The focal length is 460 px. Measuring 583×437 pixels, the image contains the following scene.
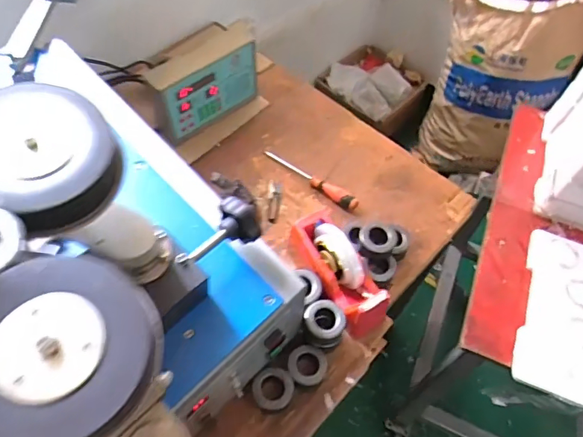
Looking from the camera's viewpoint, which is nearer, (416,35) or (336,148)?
(336,148)

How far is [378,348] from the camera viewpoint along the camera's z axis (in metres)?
0.750

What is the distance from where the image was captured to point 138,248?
470 millimetres

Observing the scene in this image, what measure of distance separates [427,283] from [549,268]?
67.2cm

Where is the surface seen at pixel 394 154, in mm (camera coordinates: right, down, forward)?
(211, -130, 953)

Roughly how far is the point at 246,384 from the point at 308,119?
0.554 m

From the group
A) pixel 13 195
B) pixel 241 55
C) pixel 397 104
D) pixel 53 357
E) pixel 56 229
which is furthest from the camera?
pixel 397 104

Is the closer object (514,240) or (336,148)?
(514,240)

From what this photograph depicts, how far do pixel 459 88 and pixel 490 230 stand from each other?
759 mm

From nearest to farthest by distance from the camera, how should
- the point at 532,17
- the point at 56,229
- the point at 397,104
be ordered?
the point at 56,229
the point at 532,17
the point at 397,104

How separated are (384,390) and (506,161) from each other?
73.6 cm

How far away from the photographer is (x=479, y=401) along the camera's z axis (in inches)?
53.01

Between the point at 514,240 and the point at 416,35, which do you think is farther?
the point at 416,35

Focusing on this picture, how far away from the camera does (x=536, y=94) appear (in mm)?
1363

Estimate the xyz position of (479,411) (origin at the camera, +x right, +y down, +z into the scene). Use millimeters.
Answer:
(542, 556, 1345)

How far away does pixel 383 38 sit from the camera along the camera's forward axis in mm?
1737

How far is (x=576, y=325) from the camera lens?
703 millimetres

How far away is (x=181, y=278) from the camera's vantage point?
51.6cm

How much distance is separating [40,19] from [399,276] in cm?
71.4

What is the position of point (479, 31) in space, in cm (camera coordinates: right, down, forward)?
(52.9, -52.7, 131.7)

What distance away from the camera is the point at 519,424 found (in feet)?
4.179

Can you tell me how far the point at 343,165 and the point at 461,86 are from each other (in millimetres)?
718

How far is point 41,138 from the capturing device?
38.5cm
